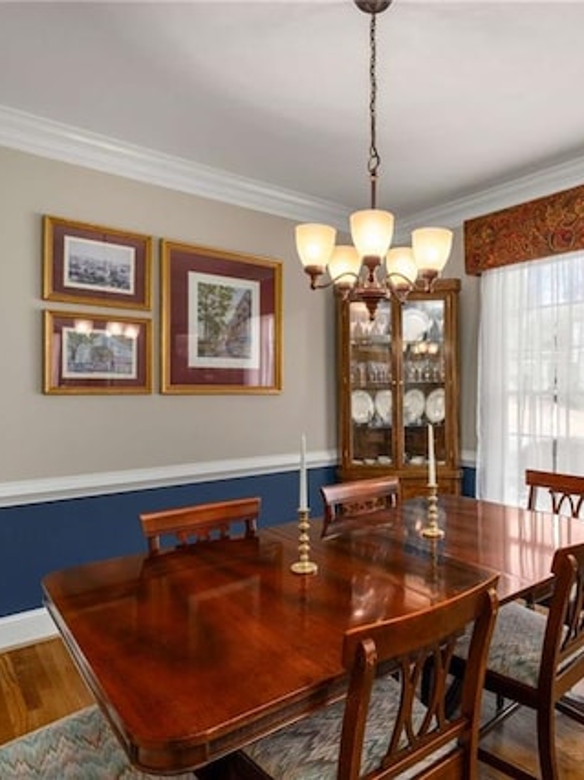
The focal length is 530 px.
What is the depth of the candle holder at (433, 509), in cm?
204.3
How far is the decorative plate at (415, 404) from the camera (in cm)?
385.9
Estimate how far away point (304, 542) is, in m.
1.660
